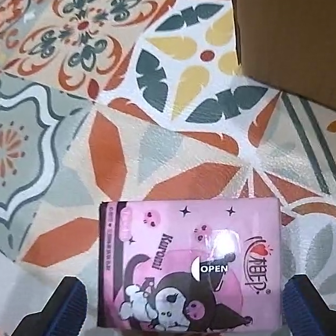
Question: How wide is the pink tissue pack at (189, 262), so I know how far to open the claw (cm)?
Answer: 6.9 cm

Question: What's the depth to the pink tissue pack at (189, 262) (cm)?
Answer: 11.9 cm

